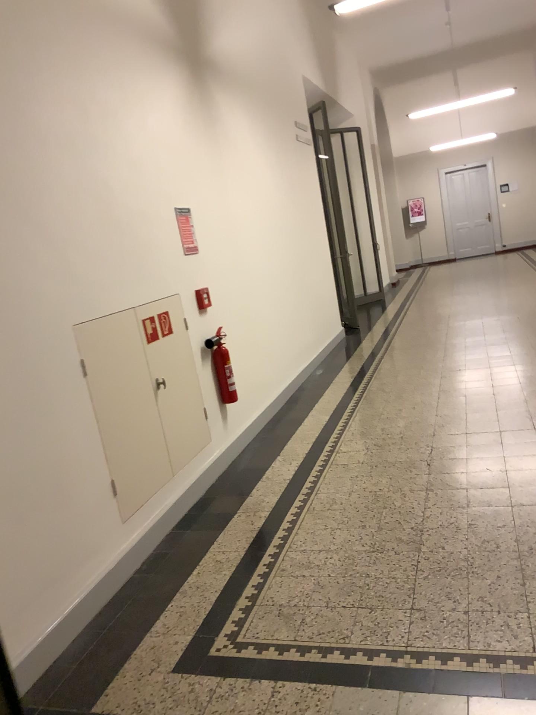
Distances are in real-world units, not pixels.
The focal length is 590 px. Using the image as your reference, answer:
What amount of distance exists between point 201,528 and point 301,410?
1.96 metres

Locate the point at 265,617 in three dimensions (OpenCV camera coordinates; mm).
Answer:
(-6, 1039, 2307)

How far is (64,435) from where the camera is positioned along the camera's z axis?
255cm

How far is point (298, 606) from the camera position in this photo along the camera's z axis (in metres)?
2.34

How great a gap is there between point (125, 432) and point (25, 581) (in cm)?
92

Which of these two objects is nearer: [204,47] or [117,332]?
[117,332]

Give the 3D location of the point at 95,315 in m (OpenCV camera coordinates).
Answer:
(-0.83, -0.16, 2.88)

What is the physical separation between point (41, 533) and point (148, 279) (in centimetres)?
157

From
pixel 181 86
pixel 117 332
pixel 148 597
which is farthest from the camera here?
pixel 181 86

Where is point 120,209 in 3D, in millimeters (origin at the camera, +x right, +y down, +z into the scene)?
(-791, -756, 3205)

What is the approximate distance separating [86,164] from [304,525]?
2103mm

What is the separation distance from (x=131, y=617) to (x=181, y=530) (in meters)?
0.73

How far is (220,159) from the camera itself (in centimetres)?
469

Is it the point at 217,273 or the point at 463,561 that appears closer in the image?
the point at 463,561

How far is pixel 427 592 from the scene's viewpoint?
227 centimetres

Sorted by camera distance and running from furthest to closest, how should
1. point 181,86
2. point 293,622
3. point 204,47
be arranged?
point 204,47
point 181,86
point 293,622

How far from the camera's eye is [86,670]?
7.18 feet

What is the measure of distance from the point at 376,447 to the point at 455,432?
507mm

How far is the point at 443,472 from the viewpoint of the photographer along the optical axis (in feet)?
10.8

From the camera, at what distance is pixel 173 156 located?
3.89m

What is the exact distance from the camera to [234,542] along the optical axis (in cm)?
297

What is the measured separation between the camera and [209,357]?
159 inches

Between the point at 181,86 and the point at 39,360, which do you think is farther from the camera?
the point at 181,86
